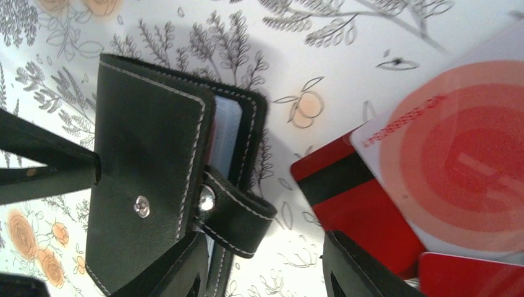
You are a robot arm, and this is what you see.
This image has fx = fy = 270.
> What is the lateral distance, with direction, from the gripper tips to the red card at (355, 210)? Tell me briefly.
About 0.031 m to the right.
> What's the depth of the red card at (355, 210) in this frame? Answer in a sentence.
It's roughly 0.094 m from the lens.
